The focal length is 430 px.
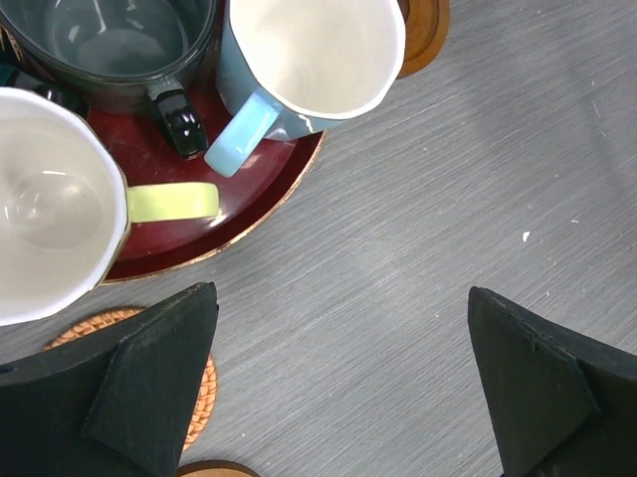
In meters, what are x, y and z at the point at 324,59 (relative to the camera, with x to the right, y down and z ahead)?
(0.004, -0.108, 0.258)

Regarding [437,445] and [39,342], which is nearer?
[39,342]

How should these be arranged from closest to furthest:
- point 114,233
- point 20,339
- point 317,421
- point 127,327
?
1. point 127,327
2. point 114,233
3. point 20,339
4. point 317,421

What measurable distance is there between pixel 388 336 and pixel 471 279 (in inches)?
3.56

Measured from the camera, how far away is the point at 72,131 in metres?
0.172

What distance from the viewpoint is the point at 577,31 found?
1.287 feet

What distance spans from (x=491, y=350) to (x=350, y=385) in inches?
8.88

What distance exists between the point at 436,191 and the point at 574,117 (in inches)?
6.90

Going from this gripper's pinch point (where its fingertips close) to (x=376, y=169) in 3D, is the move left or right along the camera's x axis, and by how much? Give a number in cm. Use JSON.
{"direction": "right", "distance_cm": 3.7}

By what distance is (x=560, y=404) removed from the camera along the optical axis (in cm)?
8.1

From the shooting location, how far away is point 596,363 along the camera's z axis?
76 millimetres

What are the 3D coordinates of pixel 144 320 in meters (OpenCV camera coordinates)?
(-0.043, 0.020, 0.109)

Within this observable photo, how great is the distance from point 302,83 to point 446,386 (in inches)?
10.59

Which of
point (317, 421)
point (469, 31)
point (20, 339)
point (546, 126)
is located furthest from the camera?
point (546, 126)

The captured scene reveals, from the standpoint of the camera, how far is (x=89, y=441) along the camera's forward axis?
0.080 meters

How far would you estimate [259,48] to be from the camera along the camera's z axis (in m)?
0.279

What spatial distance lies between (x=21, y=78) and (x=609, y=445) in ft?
0.779

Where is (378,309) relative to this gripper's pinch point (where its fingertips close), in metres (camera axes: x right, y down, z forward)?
(0.040, 0.037, 0.186)

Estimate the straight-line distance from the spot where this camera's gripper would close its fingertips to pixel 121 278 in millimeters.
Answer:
156

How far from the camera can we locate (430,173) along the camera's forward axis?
13.60 inches

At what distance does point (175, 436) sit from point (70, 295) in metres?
0.075

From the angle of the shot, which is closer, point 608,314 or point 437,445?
point 437,445

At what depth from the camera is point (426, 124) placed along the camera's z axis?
34.2cm

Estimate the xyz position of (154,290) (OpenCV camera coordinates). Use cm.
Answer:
(-10.4, 3.3, 28.2)

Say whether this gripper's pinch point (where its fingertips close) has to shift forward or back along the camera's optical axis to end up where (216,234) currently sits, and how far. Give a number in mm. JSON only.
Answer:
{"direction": "forward", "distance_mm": 133}

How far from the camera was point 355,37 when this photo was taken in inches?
8.67
